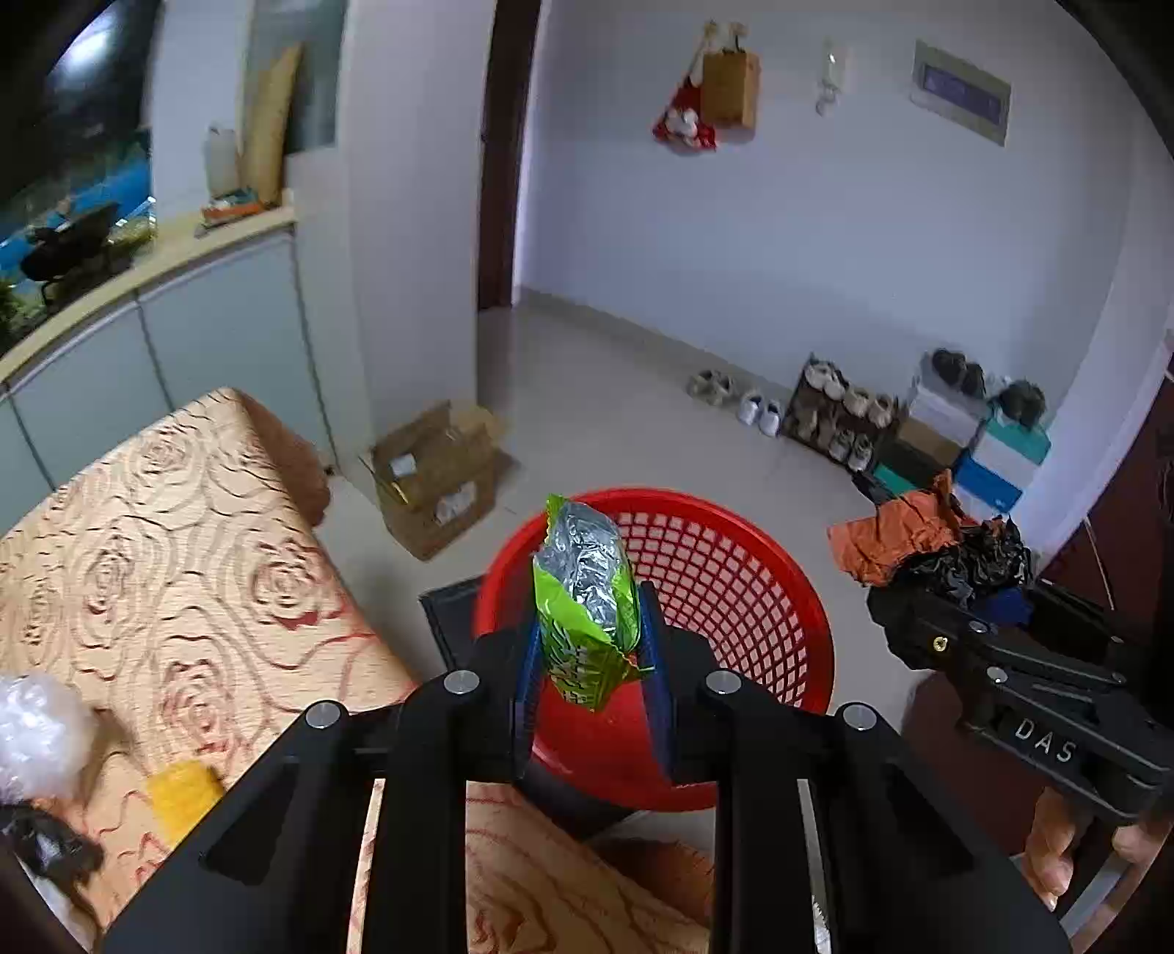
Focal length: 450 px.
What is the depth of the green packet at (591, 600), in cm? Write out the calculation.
Actual size ≈ 2.3 cm
Edge pixels: (537, 609), (635, 593)
Apparent size = √((635 - 537)² + (609 - 593)²) = 99 px
Depth = focal length × actual size / apparent size = 450 × 2.3 / 99 = 10.5 cm
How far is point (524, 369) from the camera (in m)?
1.738
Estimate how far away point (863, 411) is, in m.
1.353
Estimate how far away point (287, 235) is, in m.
0.702
